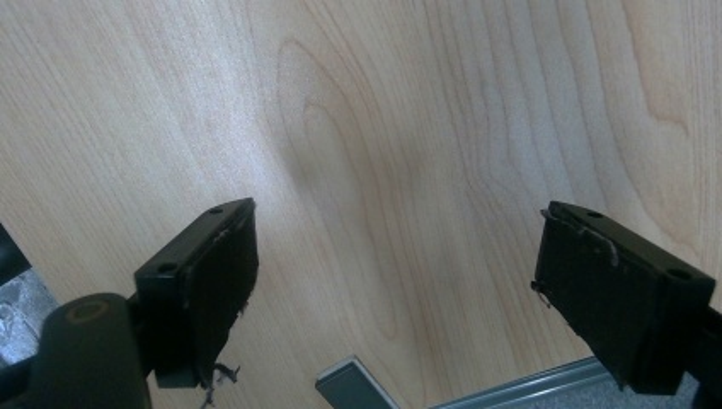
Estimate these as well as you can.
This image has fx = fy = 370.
* **the point at 326,224 → the metal edge strip seen at 511,384 length:** 11.7 centimetres
* **farther from camera (the metal edge strip seen at 511,384 vs the point at 554,237):** the metal edge strip seen at 511,384
* **camera-to-point at 135,210 distance:** 13.9 centimetres
